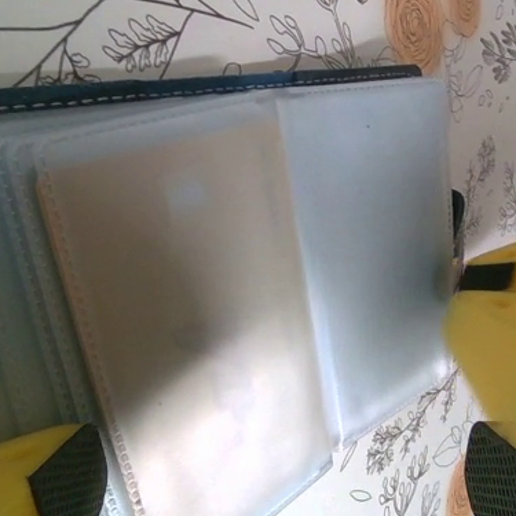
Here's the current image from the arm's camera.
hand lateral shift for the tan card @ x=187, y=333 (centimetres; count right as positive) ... -2
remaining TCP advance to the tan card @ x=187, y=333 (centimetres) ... 2
